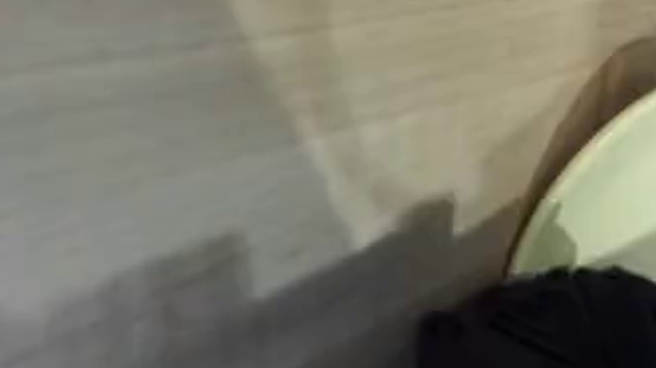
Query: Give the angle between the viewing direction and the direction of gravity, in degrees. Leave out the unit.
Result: 52
